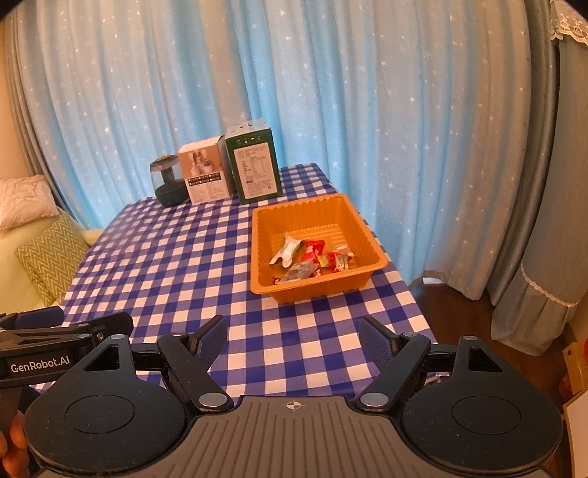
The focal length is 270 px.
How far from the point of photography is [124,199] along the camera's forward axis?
1.24m

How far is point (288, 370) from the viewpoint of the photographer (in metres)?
0.36

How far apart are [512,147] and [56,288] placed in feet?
7.17

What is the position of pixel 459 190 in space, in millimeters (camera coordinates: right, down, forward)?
(734, -285, 1033)

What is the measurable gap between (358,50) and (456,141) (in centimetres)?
51.6

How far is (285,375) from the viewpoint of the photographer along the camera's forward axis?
1.162 feet

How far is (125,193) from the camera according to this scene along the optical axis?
121.4 cm

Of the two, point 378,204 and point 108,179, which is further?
point 108,179

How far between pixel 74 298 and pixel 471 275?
1.63 metres

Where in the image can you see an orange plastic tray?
[265, 254]

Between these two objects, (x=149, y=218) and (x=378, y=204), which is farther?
(x=378, y=204)

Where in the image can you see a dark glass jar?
(168, 182)

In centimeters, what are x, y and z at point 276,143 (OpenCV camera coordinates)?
(-6.4, -42.8, 100.1)

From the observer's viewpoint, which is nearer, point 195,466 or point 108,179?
point 195,466

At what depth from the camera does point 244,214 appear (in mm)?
734

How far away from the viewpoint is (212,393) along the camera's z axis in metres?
0.06

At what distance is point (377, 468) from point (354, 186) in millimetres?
1122

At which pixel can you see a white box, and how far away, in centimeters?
(206, 175), 79.5 centimeters

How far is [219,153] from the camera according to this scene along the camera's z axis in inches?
30.09

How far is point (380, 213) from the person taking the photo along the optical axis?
1123 millimetres

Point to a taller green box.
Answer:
(255, 166)
